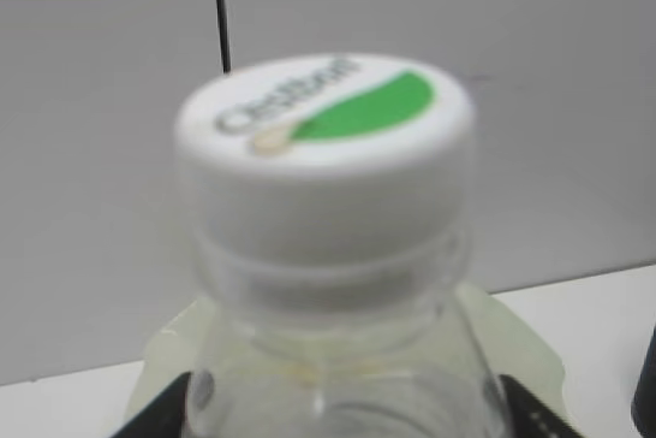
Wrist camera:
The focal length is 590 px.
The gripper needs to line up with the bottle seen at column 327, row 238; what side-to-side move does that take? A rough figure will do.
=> 6 mm left
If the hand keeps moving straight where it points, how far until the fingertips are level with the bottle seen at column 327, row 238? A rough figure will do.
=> 220 mm
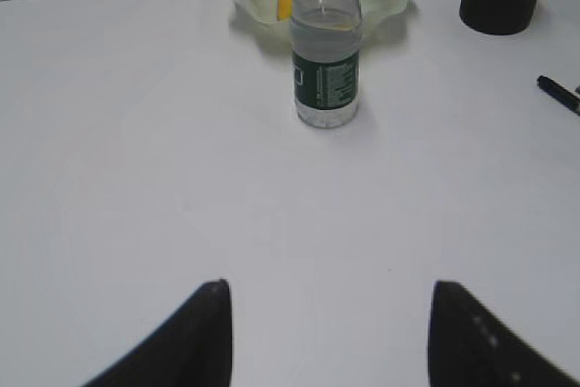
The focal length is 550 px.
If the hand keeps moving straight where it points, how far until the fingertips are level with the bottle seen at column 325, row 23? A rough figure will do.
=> 337 mm
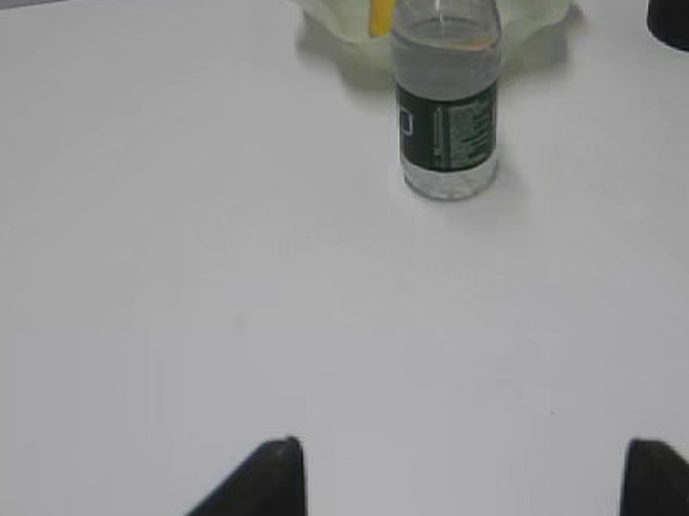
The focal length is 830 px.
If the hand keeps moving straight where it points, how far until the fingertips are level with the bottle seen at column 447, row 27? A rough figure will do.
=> 337 mm
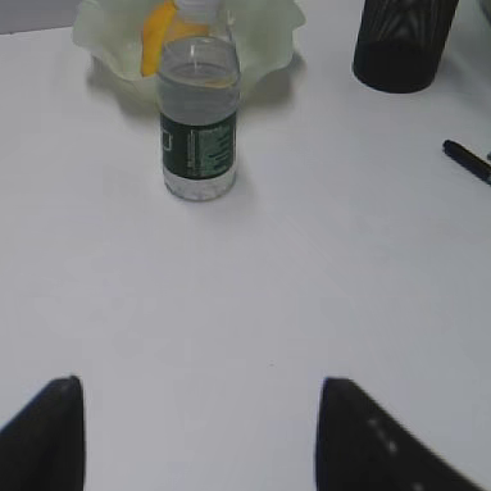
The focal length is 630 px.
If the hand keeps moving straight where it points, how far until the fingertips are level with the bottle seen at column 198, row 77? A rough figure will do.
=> 337 mm
